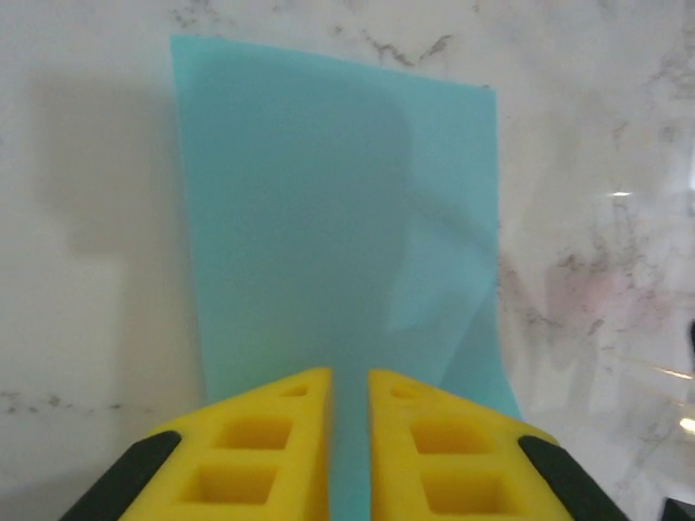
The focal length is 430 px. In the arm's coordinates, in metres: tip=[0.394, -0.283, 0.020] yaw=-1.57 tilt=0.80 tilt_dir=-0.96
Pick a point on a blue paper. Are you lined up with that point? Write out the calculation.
Blue paper: pixel (341, 178)
Where the gripper would land if lowered vertically: (329, 380)
Offset right in the picture: about 0.002 m
Offset up in the picture: about 0.048 m
Picture right, in the arm's axes = (cos(yaw), sin(yaw)) = (cos(-1.57), sin(-1.57)) = (0.001, -1.000)
Picture up, in the arm's axes = (-sin(yaw), cos(yaw)) = (1.000, 0.001)
Move = offset right * picture right + offset up * picture up = 0.002 * (0.001, -1.000) + 0.048 * (1.000, 0.001) = (0.048, -0.002) m
Target = tip + move = (0.394, -0.283) + (0.048, -0.002) = (0.442, -0.285) m
Distance to move = sqrt(0.048^2 + (-0.002)^2) = 0.048 m
Lined up (within 0.02 m)? 0.048 >= 0.02, so no
